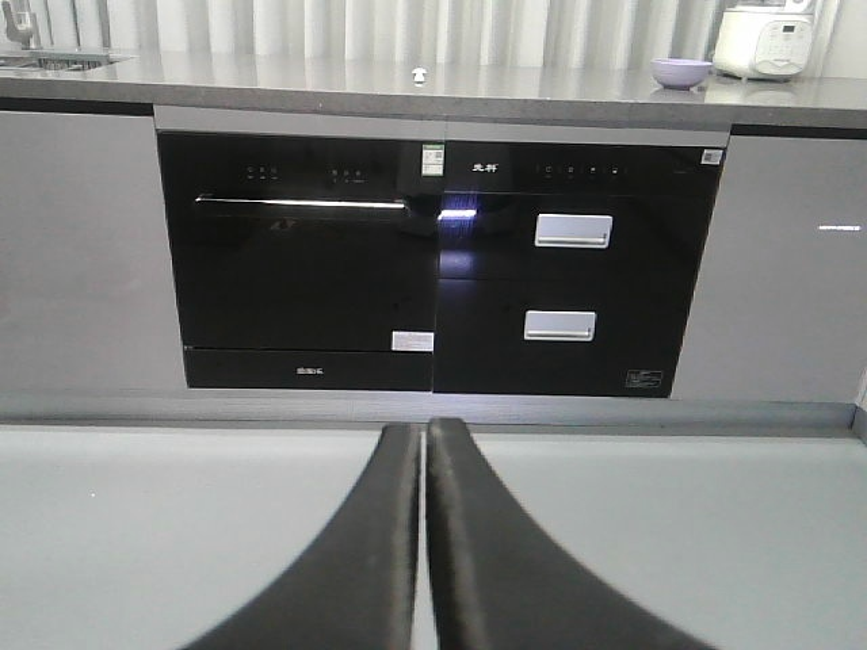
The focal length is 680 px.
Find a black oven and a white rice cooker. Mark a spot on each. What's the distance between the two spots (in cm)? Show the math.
Black oven: pixel (300, 257), depth ≈ 148.9 cm
White rice cooker: pixel (764, 44), depth ≈ 171.4 cm
Gap across the image ≈ 125.6 cm
Depth gap = 171.4 − 148.9 = 22.5 cm
Straight-line distance = √(gap across the image² + depth gap²) = √(125.6² + 22.5²) = 127.6 cm
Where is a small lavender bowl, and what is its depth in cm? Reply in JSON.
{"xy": [679, 71], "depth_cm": 150.7}
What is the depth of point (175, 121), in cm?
135.6
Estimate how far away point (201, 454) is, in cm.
157.8
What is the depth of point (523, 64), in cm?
194.2
